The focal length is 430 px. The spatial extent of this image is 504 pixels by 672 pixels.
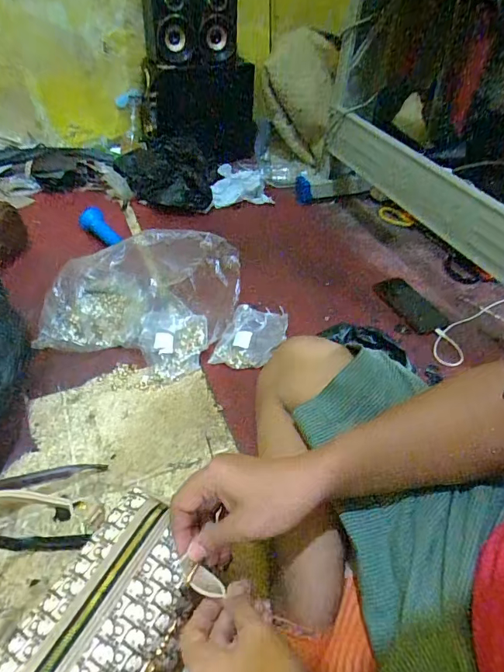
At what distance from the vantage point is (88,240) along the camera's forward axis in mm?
1065

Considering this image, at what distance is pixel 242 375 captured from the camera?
740mm

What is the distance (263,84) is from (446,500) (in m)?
1.04

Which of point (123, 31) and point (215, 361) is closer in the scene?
point (215, 361)

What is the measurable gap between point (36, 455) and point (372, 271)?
2.584ft

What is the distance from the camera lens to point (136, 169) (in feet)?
4.00

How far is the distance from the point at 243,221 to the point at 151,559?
3.563 feet

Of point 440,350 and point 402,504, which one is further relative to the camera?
point 440,350

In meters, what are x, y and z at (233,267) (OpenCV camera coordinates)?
(-0.036, -0.131, 0.830)

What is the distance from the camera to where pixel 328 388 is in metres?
0.47

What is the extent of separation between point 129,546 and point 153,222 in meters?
1.04

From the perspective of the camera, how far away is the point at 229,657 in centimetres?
30.2

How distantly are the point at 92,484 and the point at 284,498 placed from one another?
0.34 metres

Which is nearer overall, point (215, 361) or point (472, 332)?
point (215, 361)

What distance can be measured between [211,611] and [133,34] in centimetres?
167.0

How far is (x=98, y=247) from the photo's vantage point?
1.08 metres

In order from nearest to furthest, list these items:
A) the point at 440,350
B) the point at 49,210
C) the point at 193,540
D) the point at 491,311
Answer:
the point at 193,540, the point at 440,350, the point at 491,311, the point at 49,210

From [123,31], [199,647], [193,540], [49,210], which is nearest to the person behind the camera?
[199,647]

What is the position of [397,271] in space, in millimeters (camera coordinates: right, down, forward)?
(348, -153, 1040)

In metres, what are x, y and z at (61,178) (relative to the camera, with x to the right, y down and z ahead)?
(-0.540, -0.445, 1.230)

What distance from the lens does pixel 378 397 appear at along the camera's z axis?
18.67 inches

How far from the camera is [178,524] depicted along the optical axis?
370 mm

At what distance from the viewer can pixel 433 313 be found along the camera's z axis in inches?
39.67
